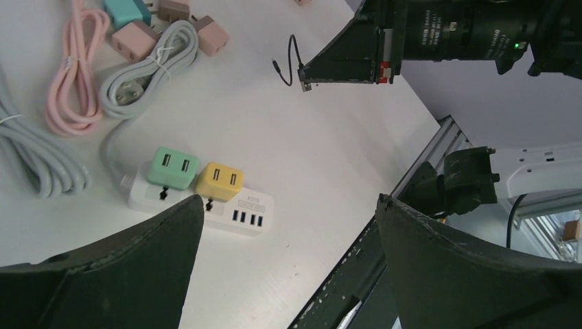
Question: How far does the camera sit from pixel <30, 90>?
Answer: 12.1 in

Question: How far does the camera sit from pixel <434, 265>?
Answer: 3.5 in

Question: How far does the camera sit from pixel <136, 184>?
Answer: 11.8 in

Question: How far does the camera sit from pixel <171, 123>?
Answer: 14.7 in

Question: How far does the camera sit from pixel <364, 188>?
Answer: 19.7 in

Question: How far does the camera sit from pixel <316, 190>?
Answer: 17.7 in

